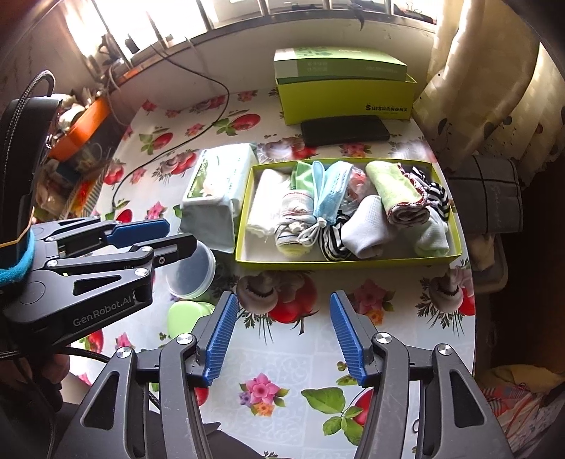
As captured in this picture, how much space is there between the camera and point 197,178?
28.3 cm

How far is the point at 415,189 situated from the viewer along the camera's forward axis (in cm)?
20.3

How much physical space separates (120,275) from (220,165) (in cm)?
23.8

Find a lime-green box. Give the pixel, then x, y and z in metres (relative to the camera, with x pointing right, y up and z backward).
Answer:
(347, 102), at (0.126, 0.264, -0.342)

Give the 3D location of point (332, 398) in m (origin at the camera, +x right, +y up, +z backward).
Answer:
(0.057, -0.180, -0.194)

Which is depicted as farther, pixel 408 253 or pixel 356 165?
pixel 356 165

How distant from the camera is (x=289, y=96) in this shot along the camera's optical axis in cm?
33.8

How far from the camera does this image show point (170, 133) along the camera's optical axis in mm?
490

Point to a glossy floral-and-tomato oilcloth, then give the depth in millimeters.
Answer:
(289, 357), 226 millimeters

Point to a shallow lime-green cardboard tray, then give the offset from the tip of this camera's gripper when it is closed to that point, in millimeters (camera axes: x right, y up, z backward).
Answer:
(347, 260), offset (72, 14, -105)

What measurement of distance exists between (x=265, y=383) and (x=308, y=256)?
6.50 inches

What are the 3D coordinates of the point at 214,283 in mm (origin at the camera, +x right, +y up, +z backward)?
(-92, -59, -281)

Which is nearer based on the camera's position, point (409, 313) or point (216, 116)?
point (409, 313)

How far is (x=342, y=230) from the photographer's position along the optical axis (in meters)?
0.227

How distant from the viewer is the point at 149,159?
0.457m

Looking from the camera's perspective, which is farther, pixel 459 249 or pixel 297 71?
pixel 297 71

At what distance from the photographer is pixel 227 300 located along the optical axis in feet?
0.347

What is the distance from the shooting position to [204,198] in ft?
0.853

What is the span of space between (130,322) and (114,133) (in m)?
0.666

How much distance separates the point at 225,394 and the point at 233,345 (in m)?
0.069
